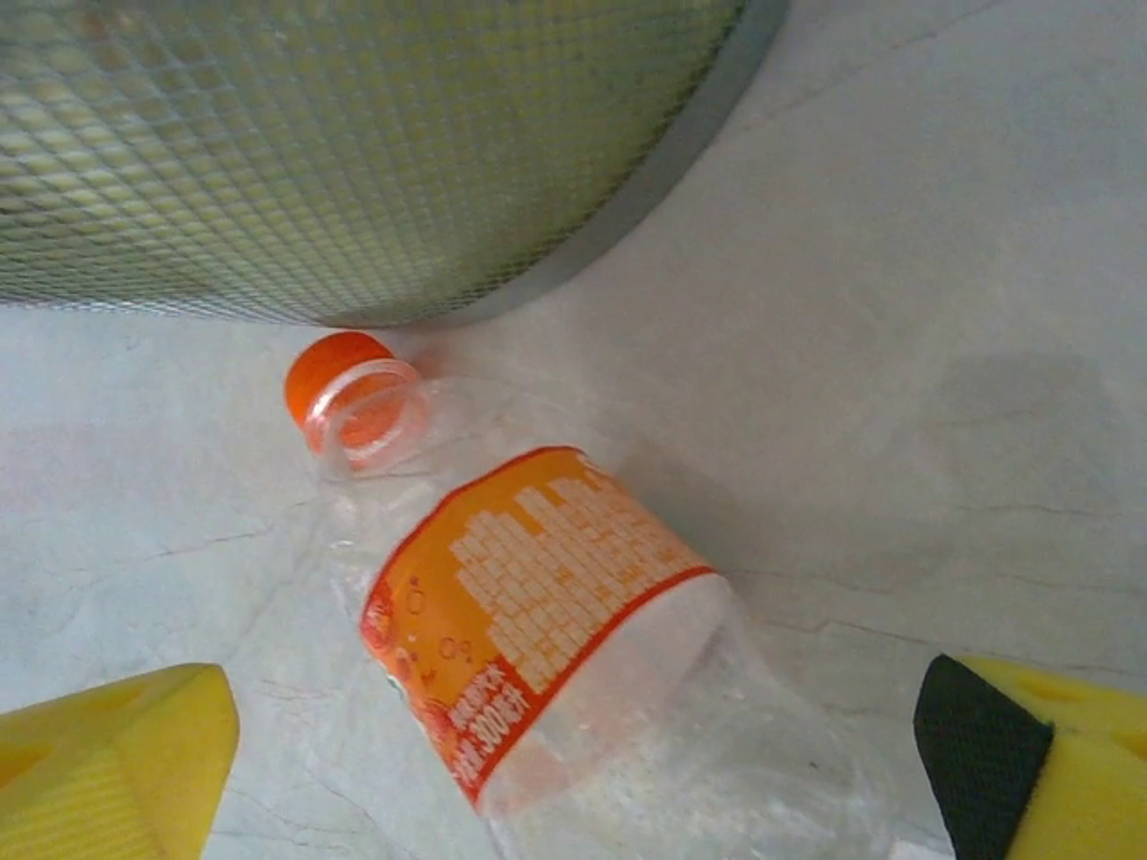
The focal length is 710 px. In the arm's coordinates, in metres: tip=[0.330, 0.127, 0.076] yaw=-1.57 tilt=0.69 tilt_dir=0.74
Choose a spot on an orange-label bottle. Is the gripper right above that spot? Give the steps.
Orange-label bottle: at (540, 554)
Where the gripper would land: (726, 603)
Offset right in the picture ~ -0.011 m
Offset up in the picture ~ 0.017 m
Picture right, in the arm's axes = (cos(yaw), sin(yaw)) = (cos(-1.57), sin(-1.57)) = (0.001, -1.000)
Picture up, in the arm's axes = (-sin(yaw), cos(yaw)) = (1.000, 0.001)
Move = offset right * picture right + offset up * picture up = -0.011 * (0.001, -1.000) + 0.017 * (1.000, 0.001) = (0.017, 0.011) m
Target = tip + move = (0.330, 0.127) + (0.017, 0.011) = (0.347, 0.138) m
Length of the move = sqrt(0.017**2 + 0.011**2) = 0.02025 m
Lined up (within 0.02 m)? 0.02025 >= 0.02, so no
